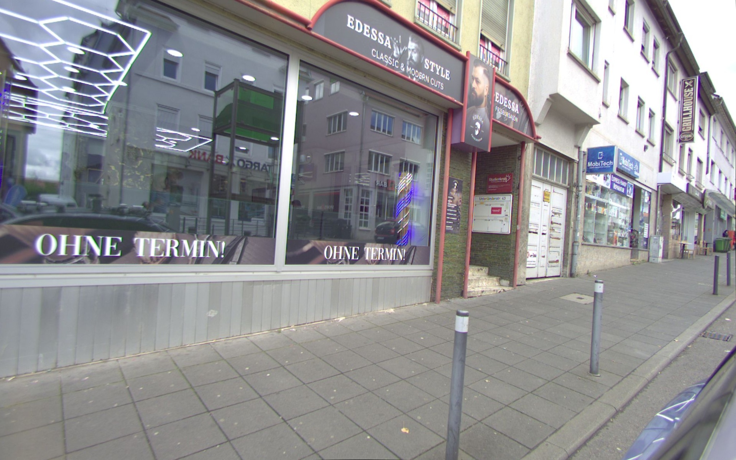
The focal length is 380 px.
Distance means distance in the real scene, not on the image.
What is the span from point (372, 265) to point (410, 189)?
1.89 m

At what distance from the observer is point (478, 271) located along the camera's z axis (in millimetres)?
8193

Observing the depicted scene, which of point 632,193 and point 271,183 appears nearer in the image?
point 271,183

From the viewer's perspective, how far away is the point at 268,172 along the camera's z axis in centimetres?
1192

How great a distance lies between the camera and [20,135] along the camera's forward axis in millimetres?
9704

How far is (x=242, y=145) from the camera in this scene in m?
21.8

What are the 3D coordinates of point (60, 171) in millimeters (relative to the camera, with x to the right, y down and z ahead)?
(-7046, -1212, 8857)

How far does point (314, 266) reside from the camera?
4.85m

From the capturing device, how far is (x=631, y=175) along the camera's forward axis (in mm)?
13361

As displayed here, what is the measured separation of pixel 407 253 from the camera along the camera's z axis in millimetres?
5983

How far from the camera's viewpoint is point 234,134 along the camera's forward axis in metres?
9.37

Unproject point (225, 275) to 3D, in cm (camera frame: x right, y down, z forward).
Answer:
(-149, 52, 412)

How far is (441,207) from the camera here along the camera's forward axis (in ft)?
21.1

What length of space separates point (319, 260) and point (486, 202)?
507 centimetres

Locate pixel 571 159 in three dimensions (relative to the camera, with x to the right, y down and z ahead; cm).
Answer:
(559, -170, 1019)

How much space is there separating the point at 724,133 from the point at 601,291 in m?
29.5

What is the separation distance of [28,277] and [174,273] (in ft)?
3.64

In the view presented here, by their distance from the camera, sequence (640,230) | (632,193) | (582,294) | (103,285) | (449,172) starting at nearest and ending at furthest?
(103,285) → (449,172) → (582,294) → (632,193) → (640,230)

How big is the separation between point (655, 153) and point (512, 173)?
440 inches

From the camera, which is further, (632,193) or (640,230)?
(640,230)

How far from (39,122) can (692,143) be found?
27318mm

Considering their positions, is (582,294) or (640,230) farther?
(640,230)

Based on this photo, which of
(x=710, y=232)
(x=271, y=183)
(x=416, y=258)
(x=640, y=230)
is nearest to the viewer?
(x=416, y=258)
